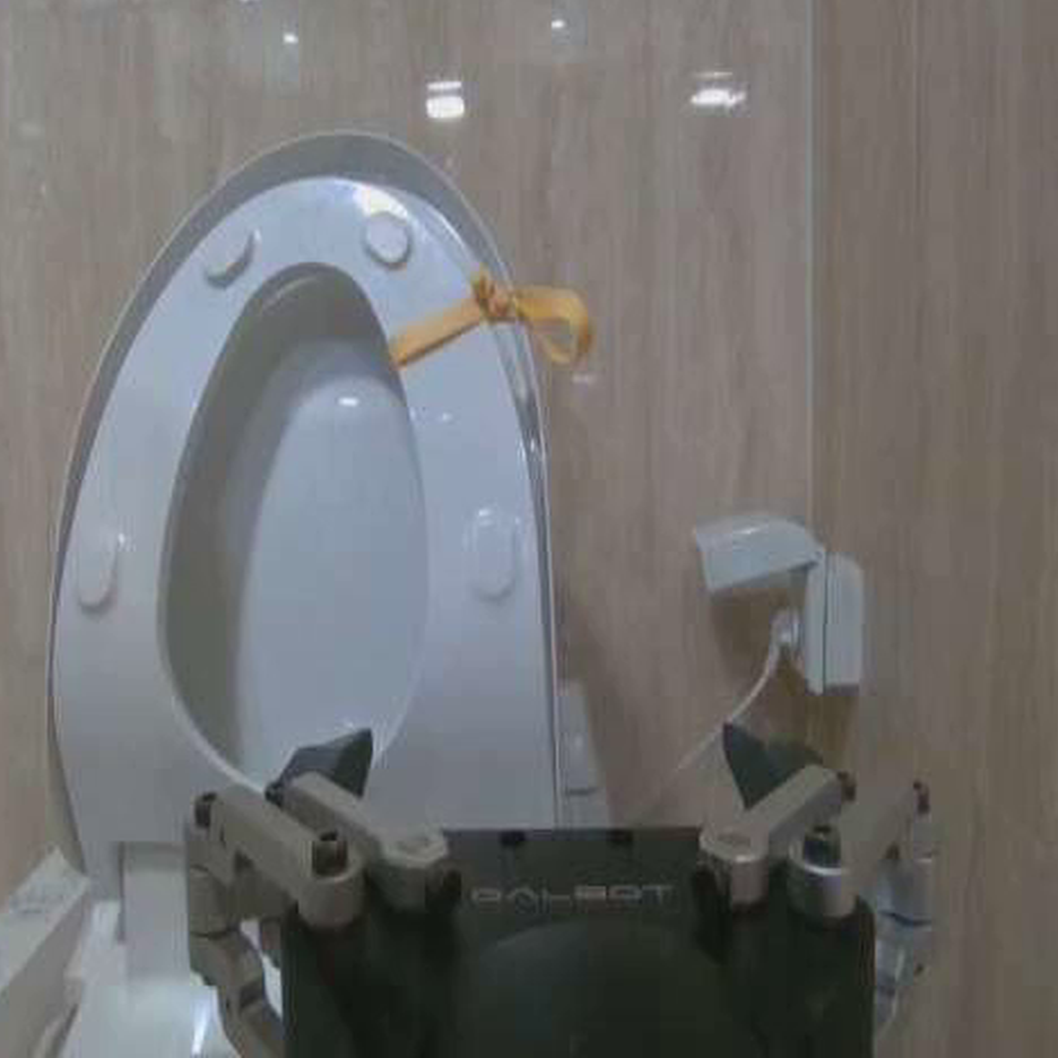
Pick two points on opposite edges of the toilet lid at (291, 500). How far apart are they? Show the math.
True size: about 33.9 cm
Endpoints: (64, 516), (540, 484)
Size in pixels = sqrt((540 - 64)^2 + (516 - 484)^2) = 477 px
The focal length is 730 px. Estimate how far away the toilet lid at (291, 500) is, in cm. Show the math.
Distance = focal length * true size / size in pixels = 730 * 33.9 / 477 = 51.9 cm
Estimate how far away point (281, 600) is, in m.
0.56
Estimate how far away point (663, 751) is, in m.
0.81
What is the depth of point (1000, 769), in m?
0.47
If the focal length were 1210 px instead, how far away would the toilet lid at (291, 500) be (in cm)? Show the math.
Distance = focal length * true size / size in pixels = 1210 * 33.9 / 477 = 86.0 cm
